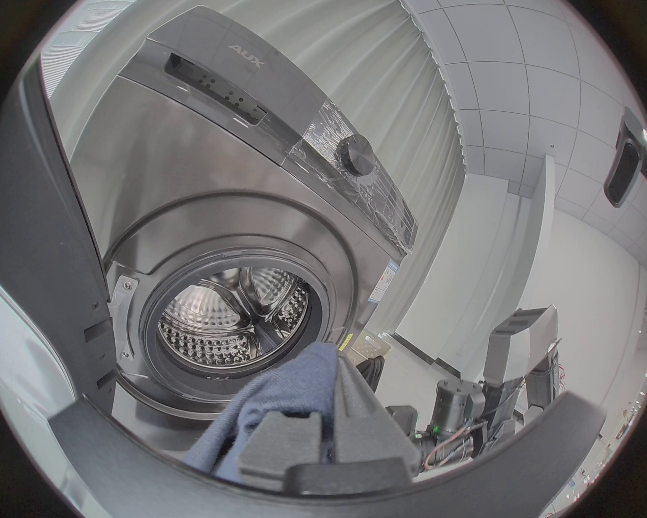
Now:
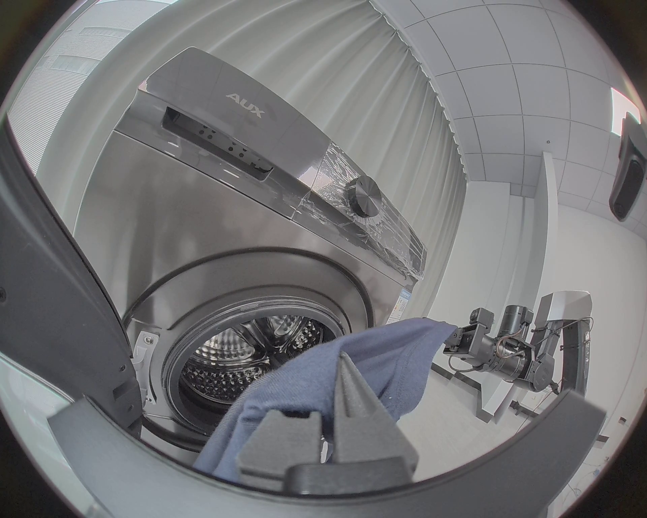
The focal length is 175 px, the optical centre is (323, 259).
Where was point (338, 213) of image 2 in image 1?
[330, 167]
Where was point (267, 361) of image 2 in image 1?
[252, 330]
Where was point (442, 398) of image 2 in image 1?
[423, 382]
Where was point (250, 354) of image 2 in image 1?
[235, 322]
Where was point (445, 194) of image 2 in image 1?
[443, 182]
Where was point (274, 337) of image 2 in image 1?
[260, 305]
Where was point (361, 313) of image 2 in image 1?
[347, 277]
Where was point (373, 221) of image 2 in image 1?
[364, 182]
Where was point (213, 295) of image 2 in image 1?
[197, 239]
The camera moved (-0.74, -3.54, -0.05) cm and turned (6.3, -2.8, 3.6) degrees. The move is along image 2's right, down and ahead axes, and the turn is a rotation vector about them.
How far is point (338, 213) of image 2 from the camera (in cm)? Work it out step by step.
Match in image 1: (330, 167)
Lens distortion: too large to triangulate
Depth by eye ≈ 21.9 cm
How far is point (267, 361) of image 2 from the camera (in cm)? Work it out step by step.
Match in image 1: (252, 330)
Lens distortion: too large to triangulate
Depth by eye ≈ 55.3 cm
